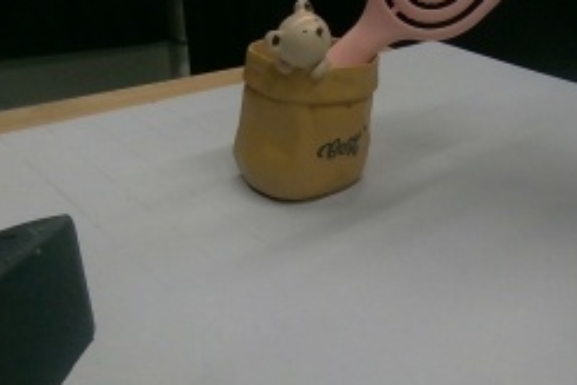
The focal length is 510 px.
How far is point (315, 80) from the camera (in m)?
0.264
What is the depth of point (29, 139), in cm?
35.1
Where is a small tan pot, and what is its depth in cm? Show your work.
Position in the image: (301, 142)
Endpoints: (240, 116), (368, 132)
Apparent span = sqrt((368 - 240)^2 + (132 - 116)^2) = 129 px
Real span: about 7.6 cm
Depth = focal length * real span / apparent span = 510 * 7.6 / 129 = 30.0 cm
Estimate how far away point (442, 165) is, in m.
0.364
